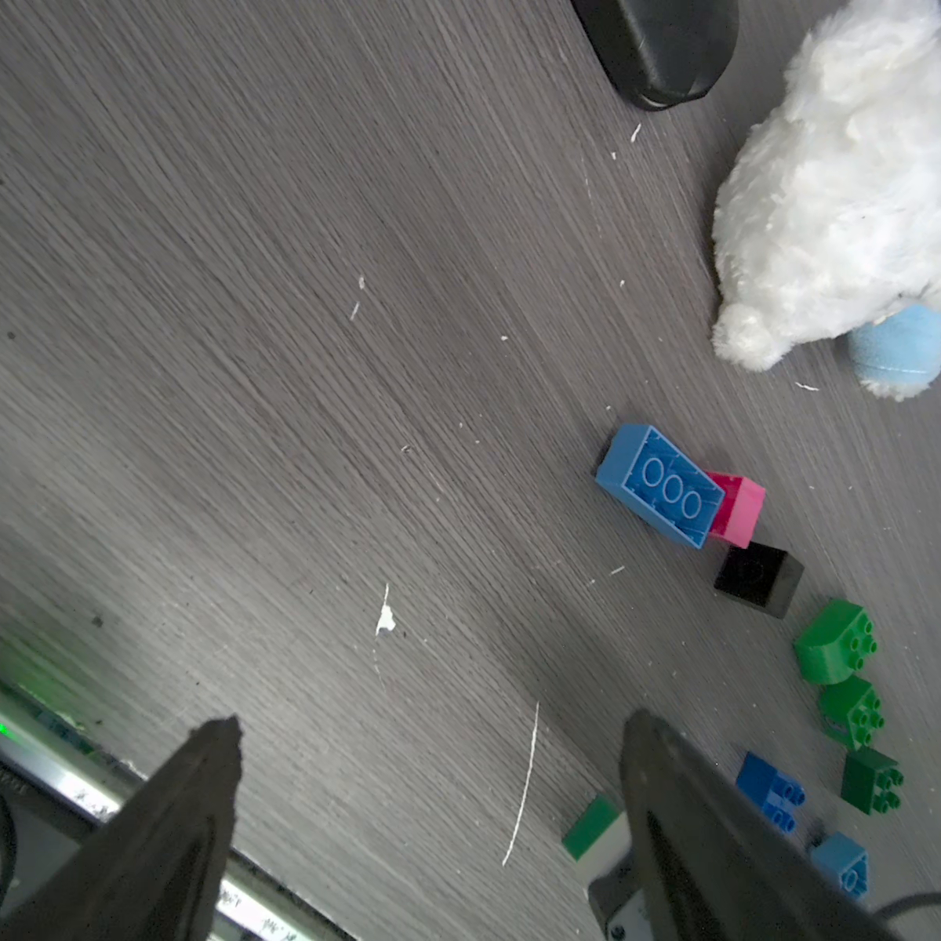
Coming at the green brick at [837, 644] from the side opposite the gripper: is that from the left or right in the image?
right
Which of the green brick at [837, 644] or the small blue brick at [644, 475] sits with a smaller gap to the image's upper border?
the small blue brick
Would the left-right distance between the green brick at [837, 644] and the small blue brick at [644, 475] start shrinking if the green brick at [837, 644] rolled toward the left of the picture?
yes
